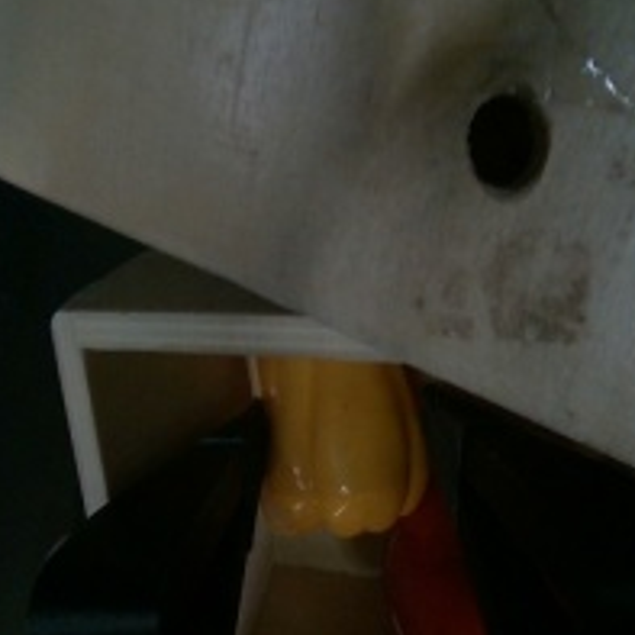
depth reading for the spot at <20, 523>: 8 inches
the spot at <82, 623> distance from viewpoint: 3 inches
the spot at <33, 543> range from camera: 8 inches
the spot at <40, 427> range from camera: 8 inches
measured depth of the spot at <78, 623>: 3 inches
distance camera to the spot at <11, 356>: 8 inches
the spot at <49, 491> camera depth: 8 inches
